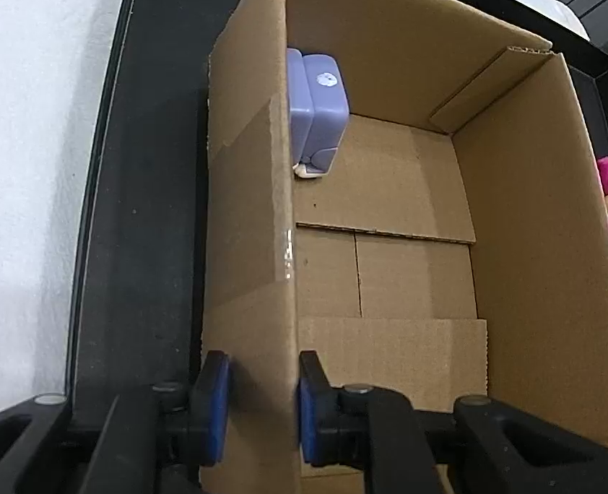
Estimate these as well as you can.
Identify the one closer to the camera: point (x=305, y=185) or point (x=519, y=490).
It looks like point (x=519, y=490) is nearer.
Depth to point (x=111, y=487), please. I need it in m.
About 0.065 metres from the camera.
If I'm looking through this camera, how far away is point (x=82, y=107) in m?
It's about 0.234 metres away.
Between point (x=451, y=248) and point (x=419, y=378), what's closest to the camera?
The nearer one is point (x=419, y=378).
